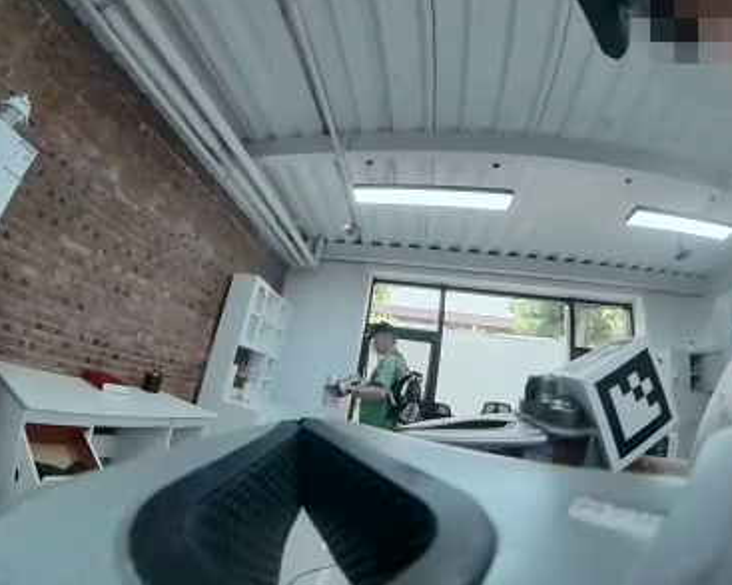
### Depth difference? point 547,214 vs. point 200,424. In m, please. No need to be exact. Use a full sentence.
The distance from the camera to point 547,214 minus the distance to point 200,424 comes out to 1.3 m.

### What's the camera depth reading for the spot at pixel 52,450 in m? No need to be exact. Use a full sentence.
From where the picture was taken, the spot at pixel 52,450 is about 0.7 m away.

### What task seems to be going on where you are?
Unclear; gripper held over a pale surface

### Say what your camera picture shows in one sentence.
A wide, tilted view of a bright room with a brick wall, white furniture and a person in a green shirt near the windows, seen past dark ridged gripper fingers.

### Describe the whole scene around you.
Your dark, ridged gripper fingers are in the foreground over a pale surface, with a box bearing a black-and-white square marker off to the right. Behind them is a room with a brick wall on the left, white shelves and a white corrugated ceiling with long lights. A person in a green shirt and dark cap, wearing a backpack, stands near the large windows at the back.

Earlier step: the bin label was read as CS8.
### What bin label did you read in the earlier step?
CS8

